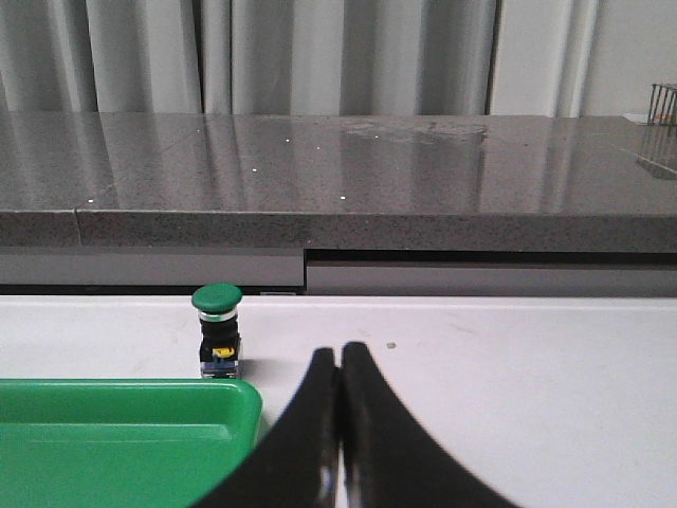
<question>Report the depth value at the surface at (x=626, y=16).
(a) 10.6 centimetres (b) 22.4 centimetres (c) 100.2 centimetres (d) 47.4 centimetres</question>
<answer>c</answer>
<question>What's the depth to the surface at (x=314, y=255)?
(a) 56.0 centimetres (b) 28.5 centimetres</question>
<answer>a</answer>
<question>The surface at (x=102, y=216): more than 30 centimetres from the lens or not?
(a) Yes (b) No</question>
<answer>a</answer>
<question>Tell me how far into the scene the surface at (x=454, y=488) sits, measured from the camera.
(a) 6.3 centimetres (b) 9.4 centimetres</question>
<answer>a</answer>
<question>What distance is the surface at (x=381, y=86) from the camera at?
(a) 222.8 centimetres (b) 111.3 centimetres</question>
<answer>b</answer>
<question>Please report the distance between the lens and the surface at (x=176, y=196).
(a) 82.8 centimetres (b) 38.8 centimetres (c) 26.6 centimetres (d) 56.7 centimetres</question>
<answer>d</answer>
<question>From the camera, how far is the surface at (x=603, y=110)?
(a) 107.2 centimetres (b) 183.4 centimetres</question>
<answer>a</answer>
<question>dist the surface at (x=314, y=255) to the surface at (x=603, y=110)?
(a) 81.5 centimetres (b) 9.9 centimetres (c) 40.4 centimetres (d) 20.0 centimetres</question>
<answer>a</answer>
